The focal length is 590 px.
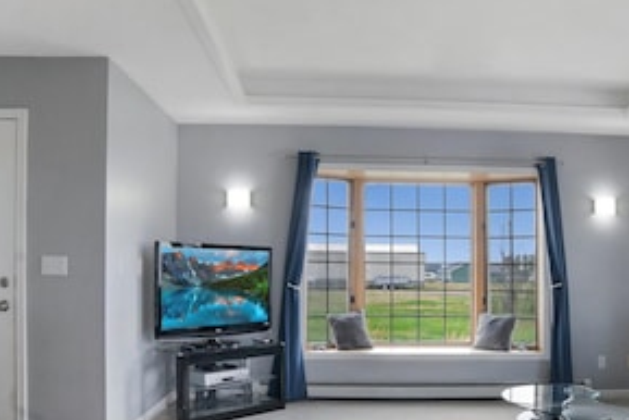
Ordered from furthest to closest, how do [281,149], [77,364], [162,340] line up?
[281,149] > [162,340] > [77,364]

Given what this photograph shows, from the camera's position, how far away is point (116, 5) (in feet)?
10.1

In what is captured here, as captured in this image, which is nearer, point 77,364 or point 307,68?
point 77,364

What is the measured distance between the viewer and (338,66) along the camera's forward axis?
441 centimetres

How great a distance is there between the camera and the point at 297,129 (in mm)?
5258

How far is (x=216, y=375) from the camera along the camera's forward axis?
437 centimetres

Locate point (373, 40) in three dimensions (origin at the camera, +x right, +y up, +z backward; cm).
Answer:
(40, 107, -387)

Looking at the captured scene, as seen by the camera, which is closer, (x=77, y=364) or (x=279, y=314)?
(x=77, y=364)

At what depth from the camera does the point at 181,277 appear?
4.38 meters

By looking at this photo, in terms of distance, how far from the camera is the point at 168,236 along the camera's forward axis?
499 centimetres

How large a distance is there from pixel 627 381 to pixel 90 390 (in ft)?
14.4

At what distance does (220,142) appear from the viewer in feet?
17.3

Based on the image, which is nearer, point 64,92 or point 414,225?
point 64,92

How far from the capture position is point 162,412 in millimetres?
4566

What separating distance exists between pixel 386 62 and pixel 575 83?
1.58m

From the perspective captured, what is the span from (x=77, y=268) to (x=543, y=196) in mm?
3730

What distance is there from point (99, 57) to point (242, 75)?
1140 mm

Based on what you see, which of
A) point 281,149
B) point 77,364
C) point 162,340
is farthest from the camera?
point 281,149

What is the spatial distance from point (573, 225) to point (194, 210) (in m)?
3.36

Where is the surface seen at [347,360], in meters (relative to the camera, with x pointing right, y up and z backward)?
(0.30, -1.31, -4.97)

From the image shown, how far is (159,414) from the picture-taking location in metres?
4.50

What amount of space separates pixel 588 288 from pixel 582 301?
13 cm

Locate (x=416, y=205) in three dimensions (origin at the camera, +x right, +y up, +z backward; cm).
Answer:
(100, 2, -558)
